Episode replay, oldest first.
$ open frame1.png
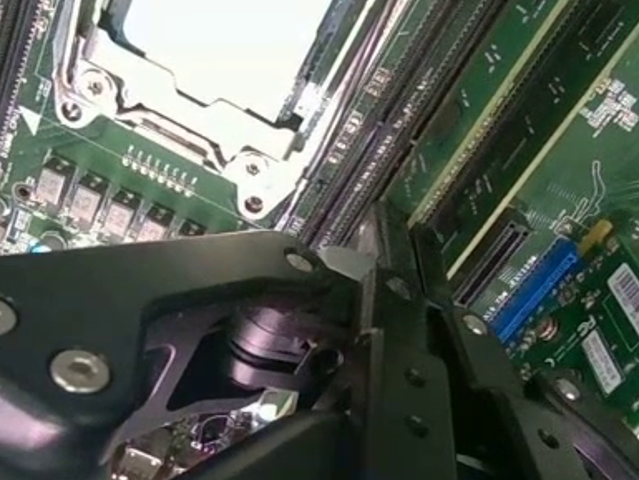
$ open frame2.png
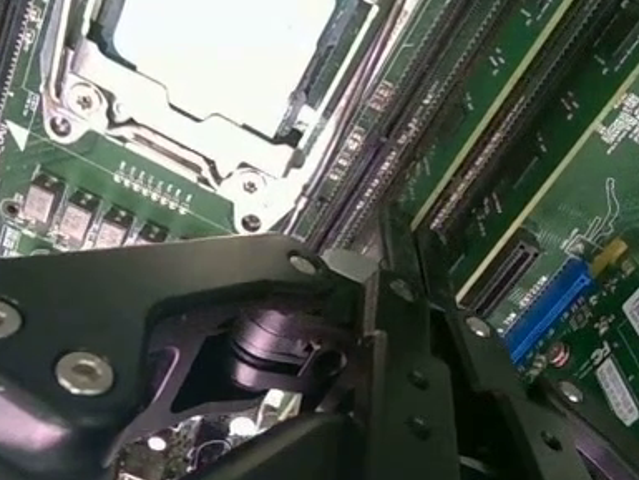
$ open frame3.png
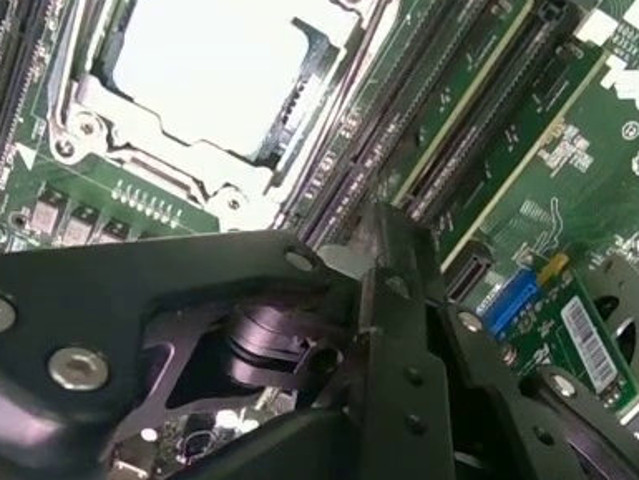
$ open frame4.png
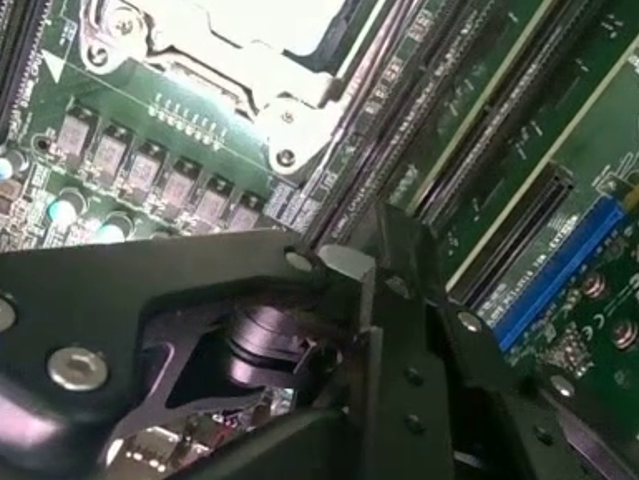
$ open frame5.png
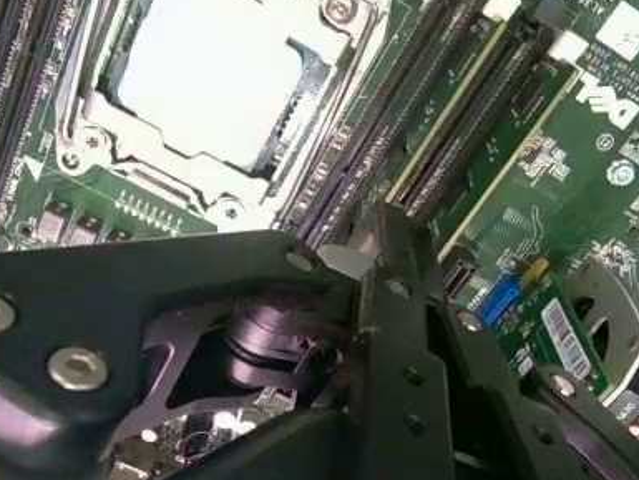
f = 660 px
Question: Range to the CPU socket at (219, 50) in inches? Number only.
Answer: 7.3

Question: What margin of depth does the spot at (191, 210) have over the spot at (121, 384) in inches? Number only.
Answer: 5.4

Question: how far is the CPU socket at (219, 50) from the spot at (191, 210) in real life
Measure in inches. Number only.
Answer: 2.0

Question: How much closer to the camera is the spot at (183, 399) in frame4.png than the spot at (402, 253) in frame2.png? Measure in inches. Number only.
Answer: 1.7

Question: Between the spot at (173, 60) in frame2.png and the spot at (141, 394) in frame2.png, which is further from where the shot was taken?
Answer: spot at (173, 60) in frame2.png

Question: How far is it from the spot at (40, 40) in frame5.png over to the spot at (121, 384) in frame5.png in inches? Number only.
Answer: 5.9

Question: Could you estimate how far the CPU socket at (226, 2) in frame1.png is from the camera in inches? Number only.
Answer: 6.4

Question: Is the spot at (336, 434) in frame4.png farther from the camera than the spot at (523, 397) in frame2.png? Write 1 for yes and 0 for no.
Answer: 0

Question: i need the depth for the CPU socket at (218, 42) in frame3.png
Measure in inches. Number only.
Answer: 6.9

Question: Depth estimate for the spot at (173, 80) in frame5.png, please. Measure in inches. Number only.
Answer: 7.5

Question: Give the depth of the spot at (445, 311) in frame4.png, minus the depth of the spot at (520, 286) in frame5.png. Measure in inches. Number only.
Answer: -3.1

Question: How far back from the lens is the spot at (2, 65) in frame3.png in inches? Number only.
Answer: 7.4

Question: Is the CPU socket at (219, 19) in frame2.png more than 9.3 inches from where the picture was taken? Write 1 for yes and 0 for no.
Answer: 0

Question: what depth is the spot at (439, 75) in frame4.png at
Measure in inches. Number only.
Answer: 6.8

